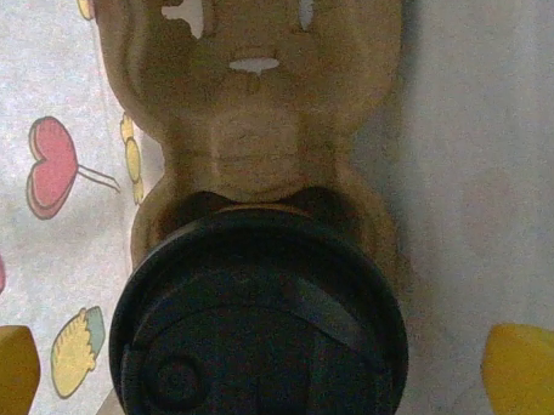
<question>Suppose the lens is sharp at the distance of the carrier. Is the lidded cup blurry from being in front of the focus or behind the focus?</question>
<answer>In front of the focus.</answer>
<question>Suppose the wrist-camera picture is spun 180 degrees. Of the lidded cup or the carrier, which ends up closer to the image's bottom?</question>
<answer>The carrier.</answer>
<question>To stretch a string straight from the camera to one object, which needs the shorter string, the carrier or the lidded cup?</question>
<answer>The lidded cup.</answer>
